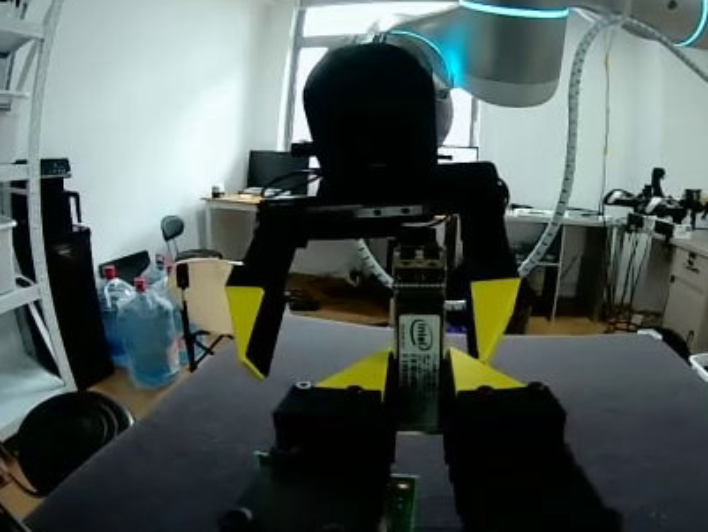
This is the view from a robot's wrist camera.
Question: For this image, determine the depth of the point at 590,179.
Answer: Around 2.38 m

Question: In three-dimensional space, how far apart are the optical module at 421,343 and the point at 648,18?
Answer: Around 0.35 m

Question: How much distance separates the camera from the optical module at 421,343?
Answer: Around 0.11 m

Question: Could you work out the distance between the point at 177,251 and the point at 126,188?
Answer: Around 0.62 m

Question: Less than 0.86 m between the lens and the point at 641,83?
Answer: Nope

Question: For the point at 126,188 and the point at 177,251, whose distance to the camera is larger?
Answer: The point at 177,251

